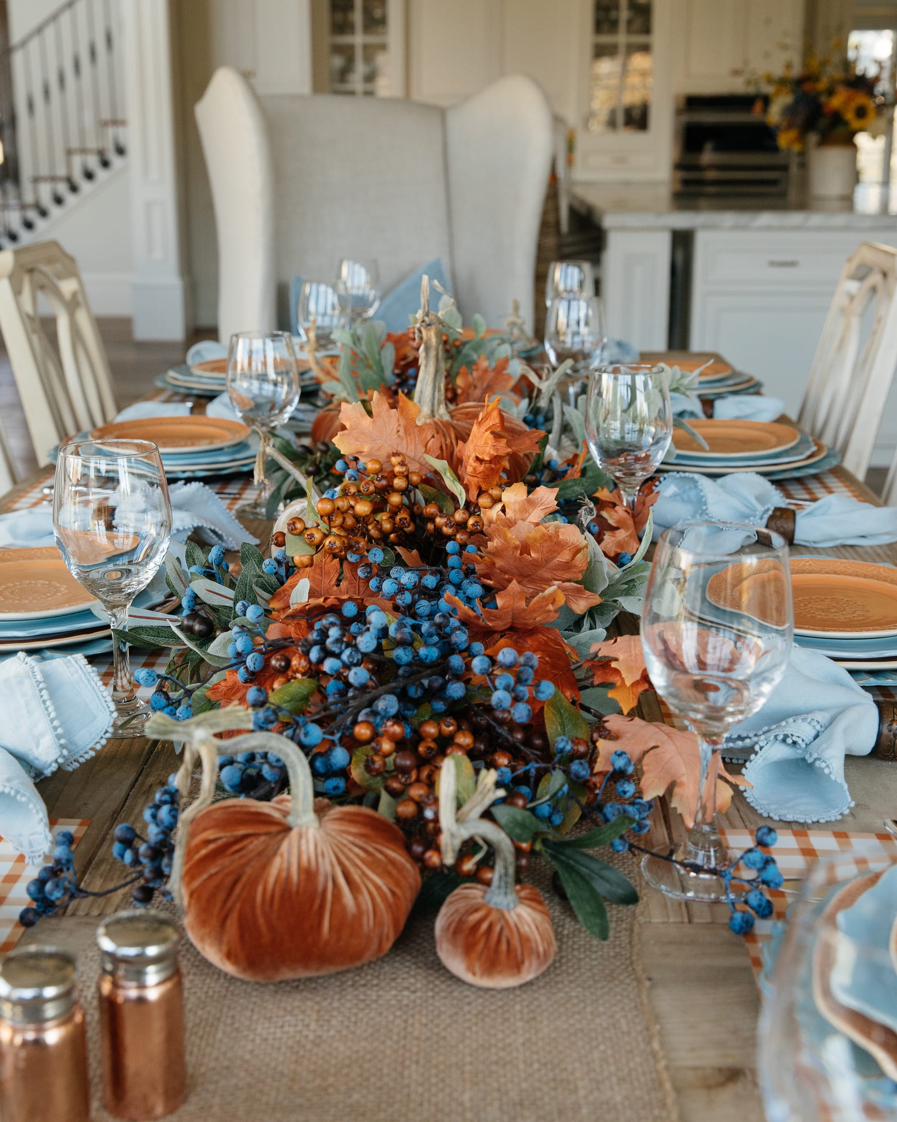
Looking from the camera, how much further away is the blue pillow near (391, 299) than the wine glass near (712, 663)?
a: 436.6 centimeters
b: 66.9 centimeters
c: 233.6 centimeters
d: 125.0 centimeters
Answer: c: 233.6 centimeters
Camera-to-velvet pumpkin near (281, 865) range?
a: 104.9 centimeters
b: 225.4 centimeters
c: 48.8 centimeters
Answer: a: 104.9 centimeters
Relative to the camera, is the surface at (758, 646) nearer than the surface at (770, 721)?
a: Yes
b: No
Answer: a: Yes
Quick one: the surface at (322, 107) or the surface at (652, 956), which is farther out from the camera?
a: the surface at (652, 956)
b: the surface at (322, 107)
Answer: b: the surface at (322, 107)
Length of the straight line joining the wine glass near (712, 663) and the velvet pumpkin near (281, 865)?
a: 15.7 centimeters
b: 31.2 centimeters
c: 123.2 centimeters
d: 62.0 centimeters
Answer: b: 31.2 centimeters
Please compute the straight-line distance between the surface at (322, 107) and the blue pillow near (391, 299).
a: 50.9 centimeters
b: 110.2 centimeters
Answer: b: 110.2 centimeters
